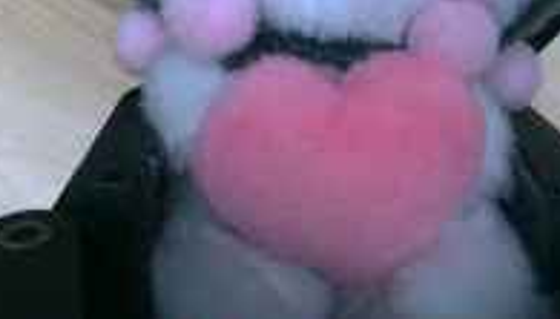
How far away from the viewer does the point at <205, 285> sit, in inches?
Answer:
about 3.1 inches
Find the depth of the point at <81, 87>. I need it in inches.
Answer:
about 10.2 inches
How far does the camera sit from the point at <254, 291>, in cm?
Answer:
about 7.6 centimeters
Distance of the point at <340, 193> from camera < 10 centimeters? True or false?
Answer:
true
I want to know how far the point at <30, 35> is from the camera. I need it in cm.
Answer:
about 25.8 centimeters
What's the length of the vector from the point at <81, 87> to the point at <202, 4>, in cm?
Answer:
about 20.1 centimeters
